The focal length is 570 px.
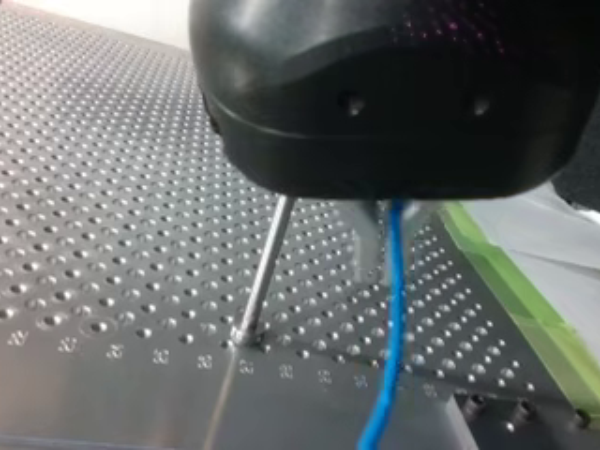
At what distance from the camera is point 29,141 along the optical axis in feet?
1.411

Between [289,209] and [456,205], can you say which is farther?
[456,205]

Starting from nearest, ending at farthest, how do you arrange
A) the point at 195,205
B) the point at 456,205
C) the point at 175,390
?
the point at 175,390
the point at 195,205
the point at 456,205

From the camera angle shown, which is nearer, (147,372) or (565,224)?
(147,372)

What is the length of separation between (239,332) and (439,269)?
202 mm

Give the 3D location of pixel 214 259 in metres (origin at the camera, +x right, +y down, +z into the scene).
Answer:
(-0.052, 0.021, 0.355)

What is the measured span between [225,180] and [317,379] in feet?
0.752

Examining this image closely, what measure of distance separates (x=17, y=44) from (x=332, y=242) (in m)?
0.431

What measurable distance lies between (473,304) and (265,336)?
17.2 cm

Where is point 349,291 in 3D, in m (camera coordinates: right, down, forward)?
(0.032, 0.043, 0.367)

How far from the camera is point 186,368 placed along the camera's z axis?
0.264 m

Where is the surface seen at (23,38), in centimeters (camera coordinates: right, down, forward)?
(-30.1, -20.4, 65.3)

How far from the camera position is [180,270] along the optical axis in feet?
1.096

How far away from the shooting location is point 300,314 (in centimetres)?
32.8

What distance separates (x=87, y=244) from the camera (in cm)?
33.1

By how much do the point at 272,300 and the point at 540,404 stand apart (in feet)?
0.541

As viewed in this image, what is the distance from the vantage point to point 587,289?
488 mm

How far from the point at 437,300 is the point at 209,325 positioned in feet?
0.556

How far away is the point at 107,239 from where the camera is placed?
34.3 centimetres

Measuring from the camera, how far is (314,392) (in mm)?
272

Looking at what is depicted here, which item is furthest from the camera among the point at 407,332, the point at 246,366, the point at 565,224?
the point at 565,224

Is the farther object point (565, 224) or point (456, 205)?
point (565, 224)

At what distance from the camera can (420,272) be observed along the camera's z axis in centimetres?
42.1
